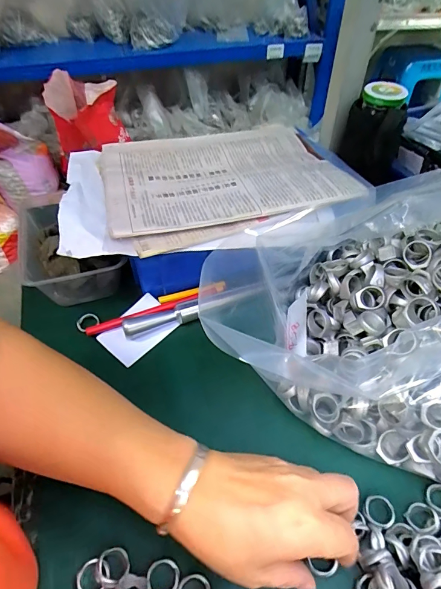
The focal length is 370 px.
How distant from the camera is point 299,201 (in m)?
0.397

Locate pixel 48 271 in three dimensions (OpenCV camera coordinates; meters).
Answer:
(-0.194, -0.026, 0.419)

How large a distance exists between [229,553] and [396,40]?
2.135 m

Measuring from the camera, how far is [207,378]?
387mm

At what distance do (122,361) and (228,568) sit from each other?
22.0cm

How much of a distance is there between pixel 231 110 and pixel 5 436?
75.96 inches

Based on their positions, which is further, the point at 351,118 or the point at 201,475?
the point at 351,118

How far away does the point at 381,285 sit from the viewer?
34.1 cm

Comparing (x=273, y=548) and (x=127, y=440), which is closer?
(x=273, y=548)

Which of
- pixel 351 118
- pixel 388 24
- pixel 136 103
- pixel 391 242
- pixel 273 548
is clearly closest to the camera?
pixel 273 548

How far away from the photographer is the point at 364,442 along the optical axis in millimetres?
310

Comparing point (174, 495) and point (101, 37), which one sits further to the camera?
point (101, 37)

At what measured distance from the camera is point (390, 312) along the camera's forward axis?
0.342 metres

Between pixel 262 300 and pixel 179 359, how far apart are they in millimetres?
115

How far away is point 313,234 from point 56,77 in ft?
6.719

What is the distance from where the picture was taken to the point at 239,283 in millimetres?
433

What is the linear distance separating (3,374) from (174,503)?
14.0 cm

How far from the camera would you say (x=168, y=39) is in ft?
5.166

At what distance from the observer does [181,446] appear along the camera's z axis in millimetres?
240

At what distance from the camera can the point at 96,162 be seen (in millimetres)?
472

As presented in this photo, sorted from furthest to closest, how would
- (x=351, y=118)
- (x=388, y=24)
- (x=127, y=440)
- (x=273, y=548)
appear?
(x=388, y=24) → (x=351, y=118) → (x=127, y=440) → (x=273, y=548)

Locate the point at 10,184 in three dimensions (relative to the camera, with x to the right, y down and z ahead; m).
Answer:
(-0.909, -0.477, 1.609)

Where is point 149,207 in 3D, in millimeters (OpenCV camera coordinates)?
(-76, -93, 398)
